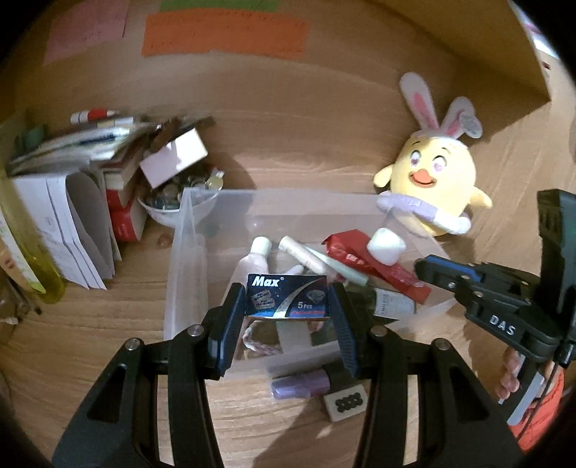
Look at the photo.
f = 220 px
If I'm looking through this camera, how far away is the spot at pixel <226, 142>?
1. 7 cm
2. 28 cm
3. 14 cm
-> 2. 28 cm
Which has the larger distance to the camera, the spot at pixel <316, 382> or the spot at pixel <230, 56>?
1. the spot at pixel <316, 382>
2. the spot at pixel <230, 56>
-> 2. the spot at pixel <230, 56>
Is the camera closer to the spot at pixel <244, 409> than to the spot at pixel <259, 268>?
1. No
2. Yes
-> 2. Yes
whether the spot at pixel <201, 260> is farther from the viewer than the spot at pixel <382, 85>
1. Yes
2. No
-> 2. No
